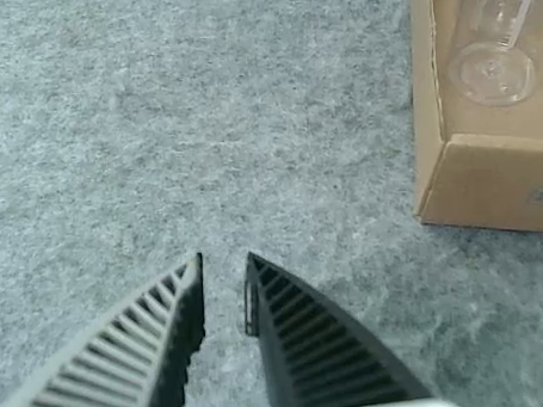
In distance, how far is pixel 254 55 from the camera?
0.278m

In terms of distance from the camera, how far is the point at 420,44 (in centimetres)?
23.3

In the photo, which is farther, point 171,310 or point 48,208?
point 48,208

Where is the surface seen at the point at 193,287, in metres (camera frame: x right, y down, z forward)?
(-0.017, 0.018, 0.118)

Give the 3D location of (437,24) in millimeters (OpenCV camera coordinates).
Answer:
(85, -92, 276)

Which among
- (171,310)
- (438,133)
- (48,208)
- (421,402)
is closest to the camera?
(421,402)

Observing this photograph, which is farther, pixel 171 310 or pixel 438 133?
pixel 438 133

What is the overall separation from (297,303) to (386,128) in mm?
155

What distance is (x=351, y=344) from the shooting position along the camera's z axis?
0.315ft

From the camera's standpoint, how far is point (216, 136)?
0.828 feet

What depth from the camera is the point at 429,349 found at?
0.642 feet

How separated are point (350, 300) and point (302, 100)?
10.2cm

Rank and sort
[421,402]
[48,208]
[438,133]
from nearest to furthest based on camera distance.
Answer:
[421,402] < [438,133] < [48,208]

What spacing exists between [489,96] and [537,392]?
0.128m

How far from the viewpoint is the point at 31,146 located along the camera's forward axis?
0.260 m

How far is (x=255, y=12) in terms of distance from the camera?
295 mm

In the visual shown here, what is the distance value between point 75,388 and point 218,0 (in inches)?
10.27

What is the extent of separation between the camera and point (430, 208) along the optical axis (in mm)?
208

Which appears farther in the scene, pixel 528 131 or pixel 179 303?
pixel 528 131

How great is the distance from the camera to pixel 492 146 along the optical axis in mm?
169

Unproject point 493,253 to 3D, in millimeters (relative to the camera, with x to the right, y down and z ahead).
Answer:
(86, 19, 212)

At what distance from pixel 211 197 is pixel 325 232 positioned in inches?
2.05

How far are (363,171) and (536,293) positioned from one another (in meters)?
0.081
